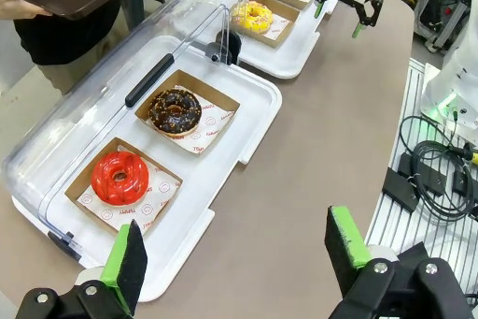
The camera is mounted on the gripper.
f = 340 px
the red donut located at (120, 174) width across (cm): 8.9
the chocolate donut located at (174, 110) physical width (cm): 9.2
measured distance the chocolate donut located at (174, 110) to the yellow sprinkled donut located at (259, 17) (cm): 32.0
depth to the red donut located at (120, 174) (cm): 52.0
